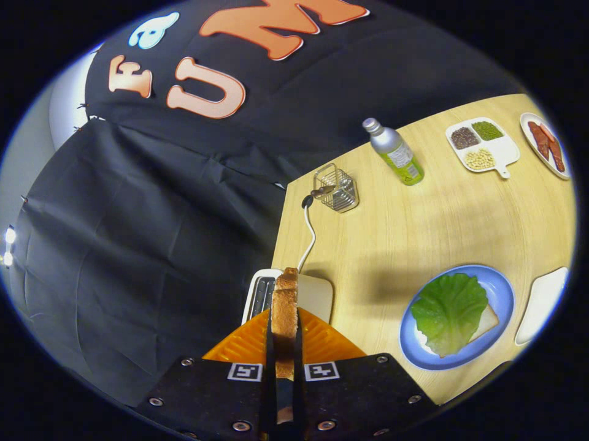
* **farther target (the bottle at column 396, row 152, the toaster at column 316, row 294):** the toaster
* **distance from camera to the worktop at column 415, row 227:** 35.2 cm
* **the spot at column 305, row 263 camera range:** 56.3 cm
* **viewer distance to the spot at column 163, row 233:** 72.0 cm
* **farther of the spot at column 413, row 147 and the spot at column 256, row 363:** the spot at column 413, row 147
